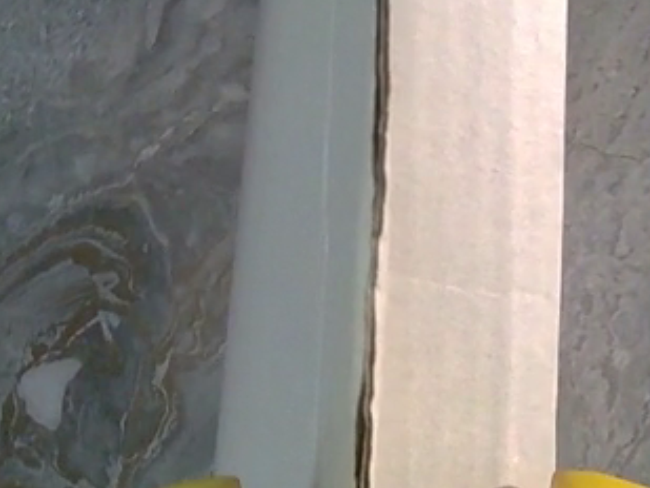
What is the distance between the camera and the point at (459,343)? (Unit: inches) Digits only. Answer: 3.4
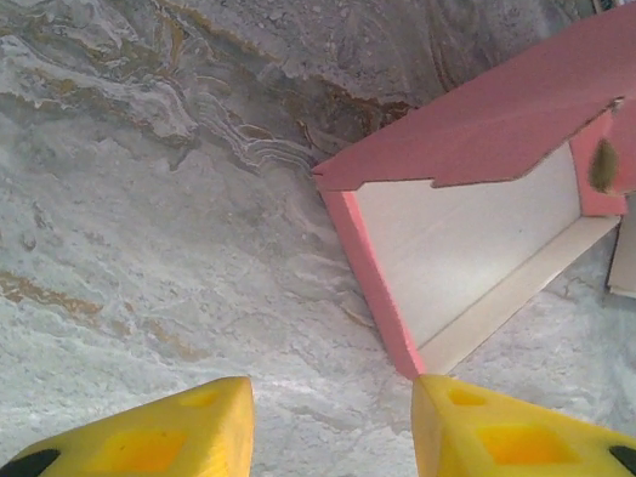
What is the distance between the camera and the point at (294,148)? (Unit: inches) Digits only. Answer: 9.3
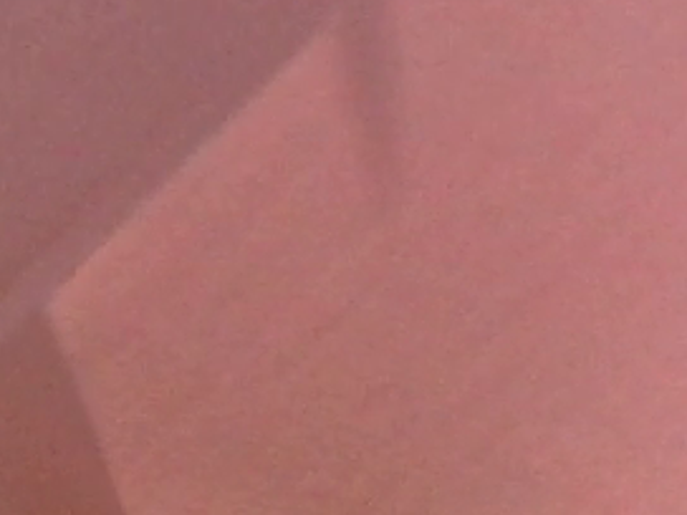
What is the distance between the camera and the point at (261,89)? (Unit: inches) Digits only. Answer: 3.3
